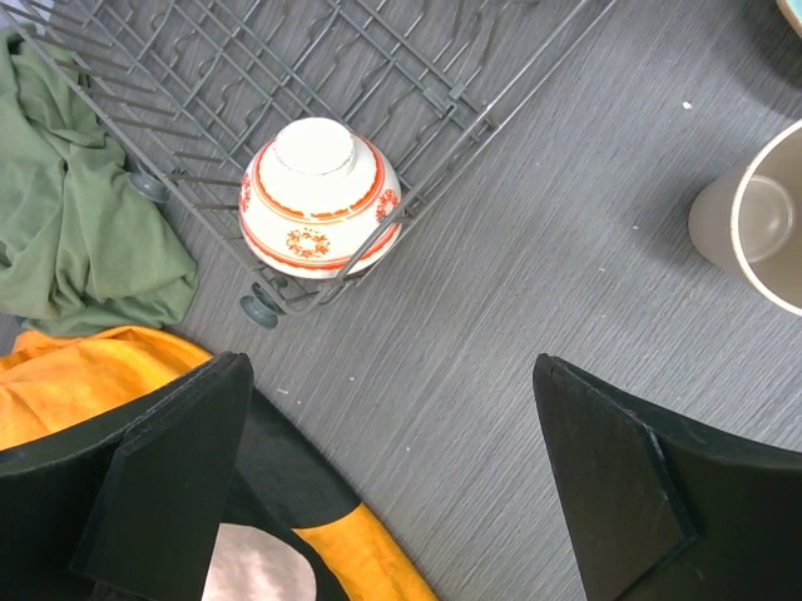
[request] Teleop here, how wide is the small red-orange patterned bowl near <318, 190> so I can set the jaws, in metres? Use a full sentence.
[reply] The estimated width of the small red-orange patterned bowl near <318, 190> is 0.084m.
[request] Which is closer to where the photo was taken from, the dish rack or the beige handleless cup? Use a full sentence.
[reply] Checking the dish rack against the beige handleless cup, the one with less depth is the beige handleless cup.
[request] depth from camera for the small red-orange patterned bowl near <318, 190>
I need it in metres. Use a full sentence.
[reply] Seen from the camera, the small red-orange patterned bowl near <318, 190> lies at a depth of 0.291m.
